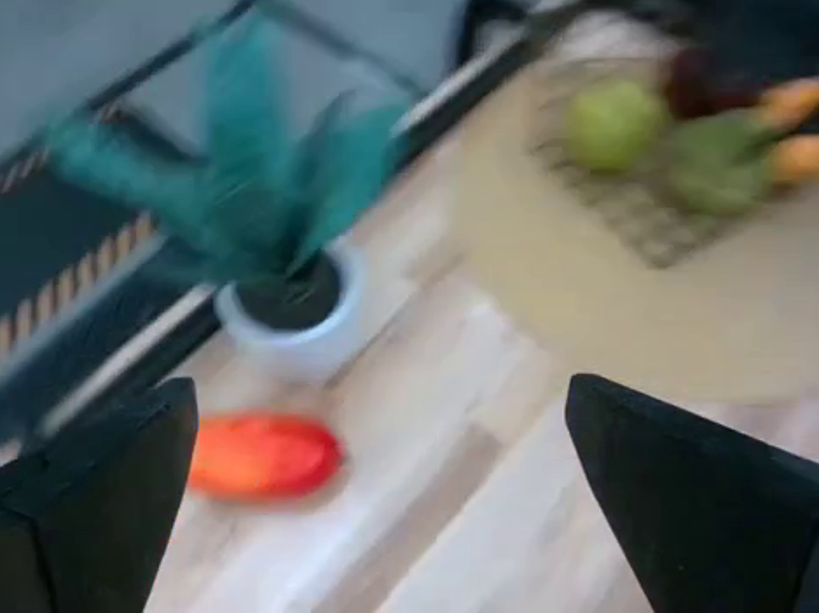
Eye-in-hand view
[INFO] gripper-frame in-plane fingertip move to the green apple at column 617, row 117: Right: 0.221 metres and up: 0.042 metres.
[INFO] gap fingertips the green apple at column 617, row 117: 0.445 metres.
